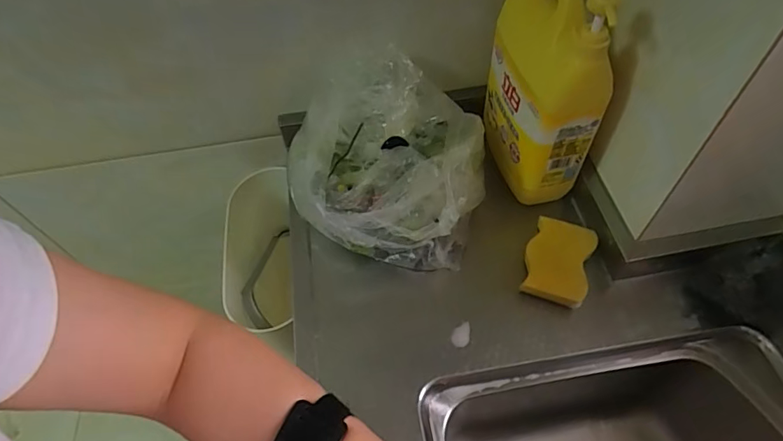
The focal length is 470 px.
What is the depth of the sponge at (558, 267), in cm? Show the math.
Edge pixels: (568, 222), (548, 300)
Real size ≈ 9.7 cm
Size in pixels = sqrt((568 - 548)^2 + (300 - 222)^2) = 81 px
Depth = focal length * real size / size in pixels = 470 * 9.7 / 81 = 56.3 cm
